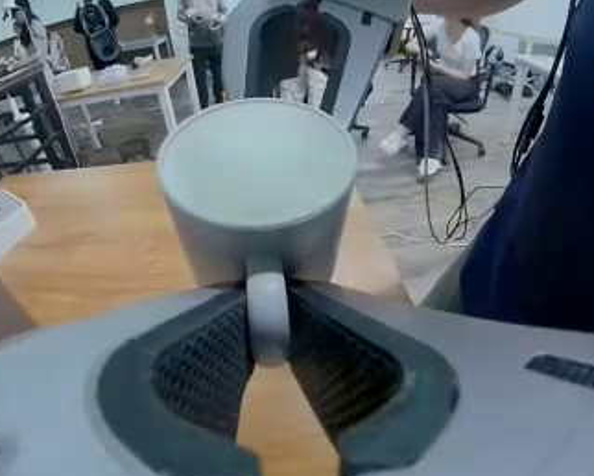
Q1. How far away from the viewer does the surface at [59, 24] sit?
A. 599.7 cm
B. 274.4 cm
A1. B

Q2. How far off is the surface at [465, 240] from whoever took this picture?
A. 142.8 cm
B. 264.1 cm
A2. A

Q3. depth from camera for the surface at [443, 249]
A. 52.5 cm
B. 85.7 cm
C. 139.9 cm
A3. C

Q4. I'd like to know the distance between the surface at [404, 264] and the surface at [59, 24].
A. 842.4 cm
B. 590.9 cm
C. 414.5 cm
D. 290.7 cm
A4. B

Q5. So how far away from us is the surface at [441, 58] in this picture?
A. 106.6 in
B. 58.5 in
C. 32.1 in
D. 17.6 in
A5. B

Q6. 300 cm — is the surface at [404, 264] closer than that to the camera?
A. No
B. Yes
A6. B

